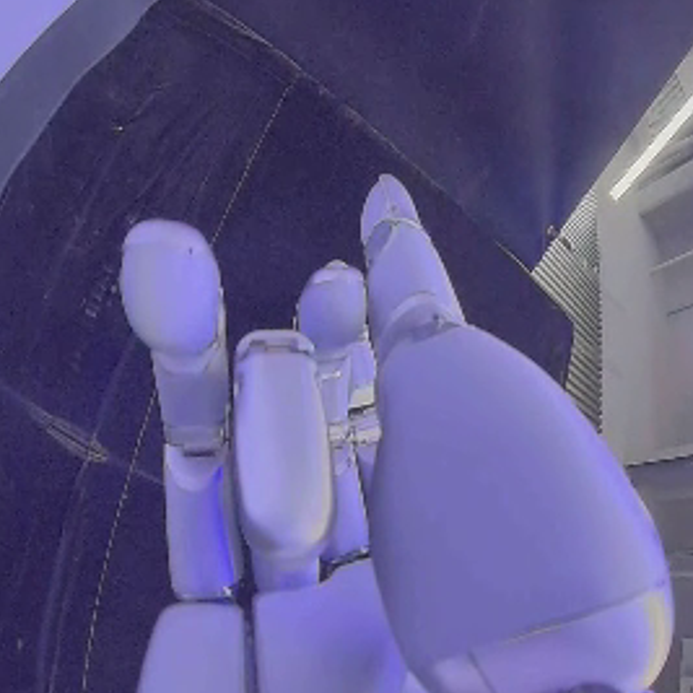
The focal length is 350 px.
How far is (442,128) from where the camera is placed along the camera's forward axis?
94.0 centimetres

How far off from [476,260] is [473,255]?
0.015 meters

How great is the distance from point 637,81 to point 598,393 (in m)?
1.132

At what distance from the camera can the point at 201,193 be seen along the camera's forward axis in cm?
73.0

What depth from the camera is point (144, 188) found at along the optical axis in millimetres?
688

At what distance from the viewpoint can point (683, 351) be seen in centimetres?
166.3

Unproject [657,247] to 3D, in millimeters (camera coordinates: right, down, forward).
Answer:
(2448, -657, 2005)

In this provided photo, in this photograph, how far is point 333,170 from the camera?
0.853 m

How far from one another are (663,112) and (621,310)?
1622 mm

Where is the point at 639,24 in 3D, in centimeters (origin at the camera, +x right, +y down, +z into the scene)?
(83.1, -81.3, 62.8)

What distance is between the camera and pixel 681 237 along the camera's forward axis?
1.852 m

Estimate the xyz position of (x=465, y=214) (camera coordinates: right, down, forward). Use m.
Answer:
(0.358, -0.330, 1.003)

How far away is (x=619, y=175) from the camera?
1.906m

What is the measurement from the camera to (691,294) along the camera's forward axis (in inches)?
67.87

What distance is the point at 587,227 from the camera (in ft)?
5.290

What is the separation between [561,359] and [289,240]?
0.950 meters

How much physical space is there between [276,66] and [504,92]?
25.69 inches

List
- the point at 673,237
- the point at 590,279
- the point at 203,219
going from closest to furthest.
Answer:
1. the point at 203,219
2. the point at 590,279
3. the point at 673,237

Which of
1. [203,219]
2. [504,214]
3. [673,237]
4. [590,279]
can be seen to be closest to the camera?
[203,219]

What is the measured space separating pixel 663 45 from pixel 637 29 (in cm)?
12.4

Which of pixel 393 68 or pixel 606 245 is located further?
pixel 606 245

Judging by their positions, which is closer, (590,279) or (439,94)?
(439,94)
